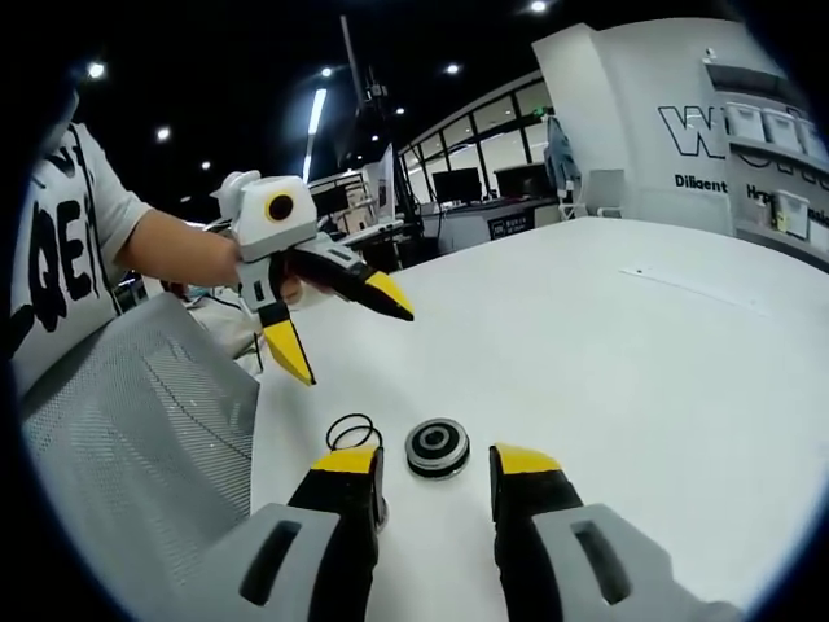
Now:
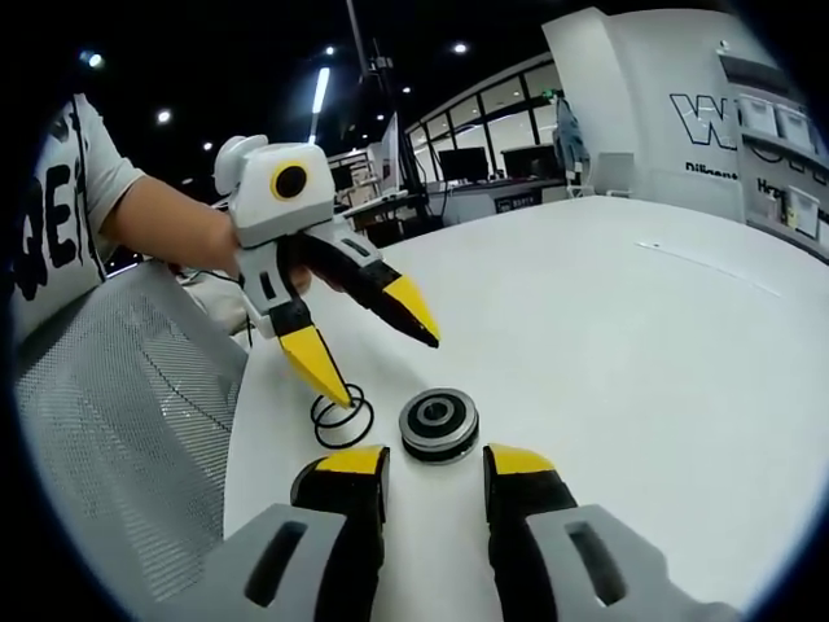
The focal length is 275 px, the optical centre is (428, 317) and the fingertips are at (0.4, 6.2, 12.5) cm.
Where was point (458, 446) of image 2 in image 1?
[453, 465]
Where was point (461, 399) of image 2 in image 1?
[455, 428]
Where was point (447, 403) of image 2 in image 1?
[444, 431]
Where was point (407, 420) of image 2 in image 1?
[411, 445]
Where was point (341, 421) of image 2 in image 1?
[353, 445]
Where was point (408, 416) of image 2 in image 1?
[412, 442]
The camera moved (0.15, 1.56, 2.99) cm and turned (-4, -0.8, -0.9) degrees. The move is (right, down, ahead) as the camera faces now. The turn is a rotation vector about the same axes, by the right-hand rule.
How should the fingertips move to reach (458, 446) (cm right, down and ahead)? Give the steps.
Match in image 1: (453, 465)
Lens distortion: too large to triangulate
Depth by eye ≈ 12.8 cm
Right of the camera ≈ 1.5 cm
Down from the camera ≈ 6.5 cm
From the fingertips = (right, down, depth) − fingertips = (1.5, 6.5, 12.8) − (0.4, 6.2, 12.5) = (1.1, 0.3, 0.3) cm
Between the fingers? yes
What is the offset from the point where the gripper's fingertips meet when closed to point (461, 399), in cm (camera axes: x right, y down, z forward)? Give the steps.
Match in image 1: (455, 428)
Lens distortion: small
Corrected for the turn = (455, 428) rotated by (4, 0.8, 0.9) degrees = (457, 407)
Disparity in y = 407 − 399 = 8 px, too small to triangulate
Depth by eye ≈ 14.6 cm
Right of the camera ≈ 1.9 cm
Down from the camera ≈ 4.5 cm
From the fingertips = (right, down, depth) − fingertips = (1.9, 4.5, 14.6) − (0.4, 6.2, 12.5) = (1.5, -1.7, 2.1) cm
Between the fingers? no
